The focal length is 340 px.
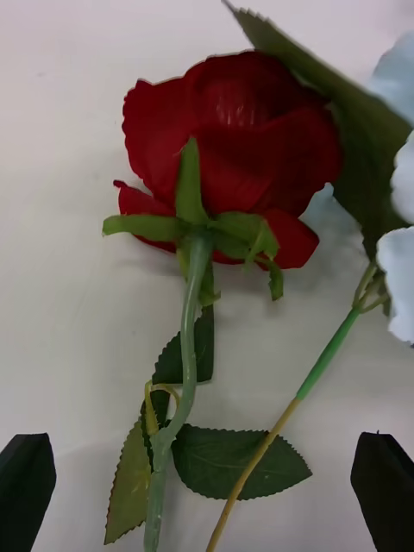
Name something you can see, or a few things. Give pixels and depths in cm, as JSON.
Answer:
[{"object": "bloom", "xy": [229, 155], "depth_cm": 10.7}]

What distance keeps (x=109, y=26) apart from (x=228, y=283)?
6.08 inches

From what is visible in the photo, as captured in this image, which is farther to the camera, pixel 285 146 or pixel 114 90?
pixel 114 90

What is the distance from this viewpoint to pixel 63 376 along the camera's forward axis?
0.15 metres

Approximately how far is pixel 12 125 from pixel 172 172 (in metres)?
0.10

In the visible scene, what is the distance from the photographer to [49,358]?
0.481 feet

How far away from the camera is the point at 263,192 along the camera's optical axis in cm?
11.4

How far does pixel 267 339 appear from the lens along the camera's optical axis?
0.17m

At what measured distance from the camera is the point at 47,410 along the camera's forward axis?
0.468 ft

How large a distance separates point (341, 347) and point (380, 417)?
0.04 m

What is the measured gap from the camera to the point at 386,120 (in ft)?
0.32

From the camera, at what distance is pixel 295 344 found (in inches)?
6.60

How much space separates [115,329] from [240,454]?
0.08m

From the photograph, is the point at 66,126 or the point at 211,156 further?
the point at 66,126

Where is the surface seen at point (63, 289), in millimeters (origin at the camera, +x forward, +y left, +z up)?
(153, 64, -6)

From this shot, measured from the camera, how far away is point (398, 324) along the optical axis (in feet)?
0.26

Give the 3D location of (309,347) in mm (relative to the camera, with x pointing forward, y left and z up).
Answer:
(169, -52, -35)

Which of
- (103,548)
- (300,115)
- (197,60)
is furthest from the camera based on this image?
(197,60)
